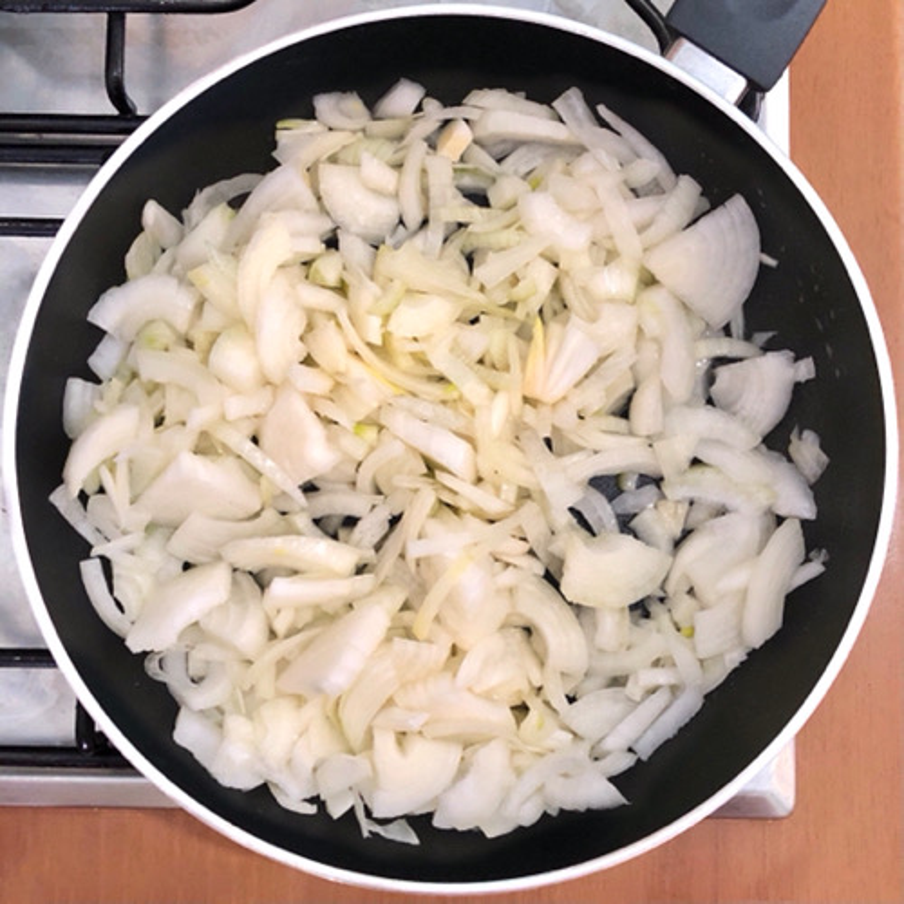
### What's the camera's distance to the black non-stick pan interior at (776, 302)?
56.9 centimetres

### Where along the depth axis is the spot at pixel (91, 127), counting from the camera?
54.5 centimetres

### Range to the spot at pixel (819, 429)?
56.0 centimetres

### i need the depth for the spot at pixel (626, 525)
57.5 centimetres

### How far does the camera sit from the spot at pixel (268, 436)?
55.1 centimetres

